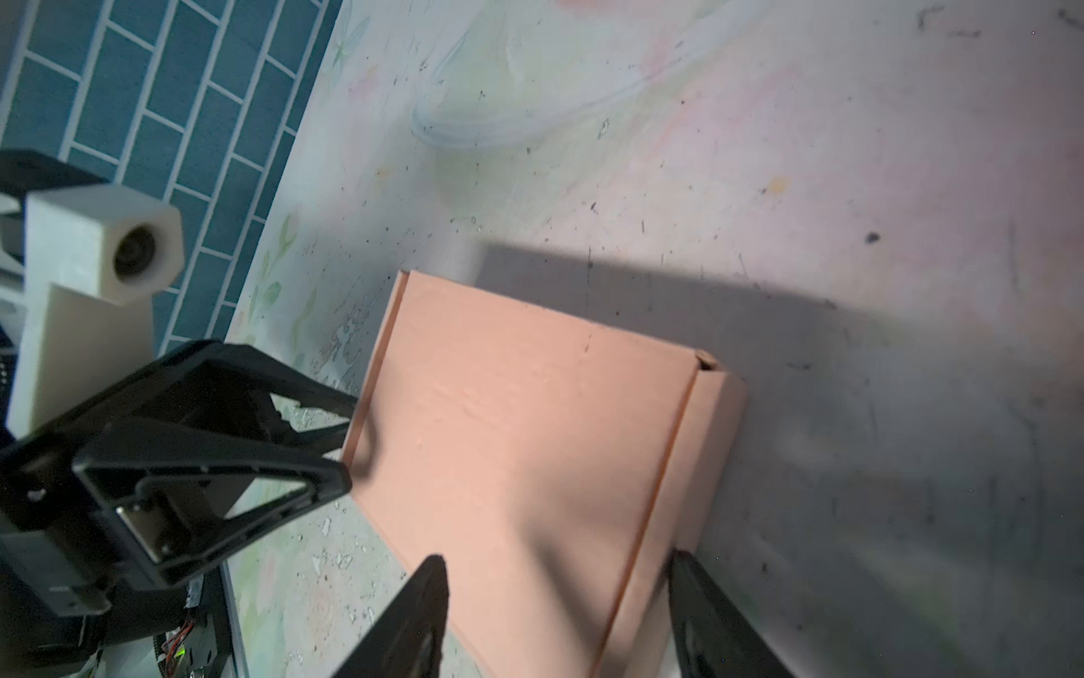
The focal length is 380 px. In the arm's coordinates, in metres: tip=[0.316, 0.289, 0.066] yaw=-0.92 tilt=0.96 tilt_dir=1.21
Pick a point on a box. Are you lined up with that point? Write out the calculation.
Box: at (540, 436)
Spot straight below the gripper: (568, 567)
Error right in the picture ≈ -0.008 m
Error up in the picture ≈ 0.032 m
Picture right, in the arm's axes = (cos(yaw), sin(yaw)) = (cos(-0.92), sin(-0.92)) = (0.606, -0.796)
Picture up, in the arm's axes = (-sin(yaw), cos(yaw)) = (0.796, 0.606)
Move = error right × picture right + error up × picture up = -0.008 × (0.606, -0.796) + 0.032 × (0.796, 0.606) = (0.021, 0.026) m
Goal = tip + move = (0.316, 0.289) + (0.021, 0.026) = (0.337, 0.315) m
Length of the move = √(0.021² + 0.026²) = 0.033 m
Lined up (within 0.02 m)? 0.033 ≥ 0.02, so no
